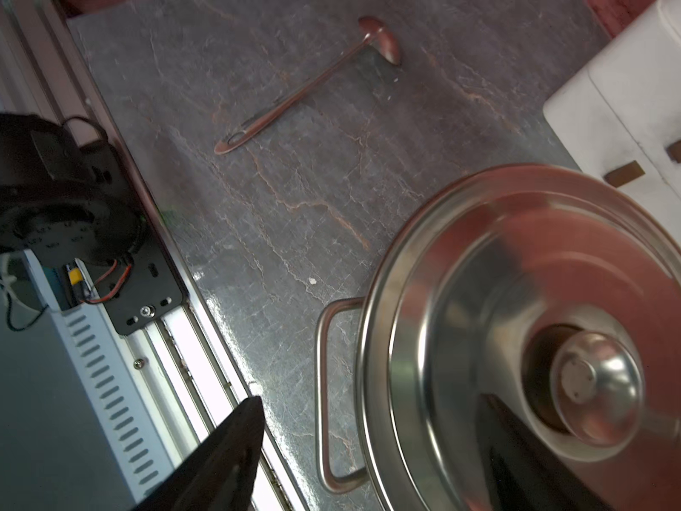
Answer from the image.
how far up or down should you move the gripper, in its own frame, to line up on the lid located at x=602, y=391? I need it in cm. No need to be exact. Down 5 centimetres.
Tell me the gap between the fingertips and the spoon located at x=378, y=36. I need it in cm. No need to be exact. 41 centimetres.
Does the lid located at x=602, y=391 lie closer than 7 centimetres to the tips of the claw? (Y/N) N
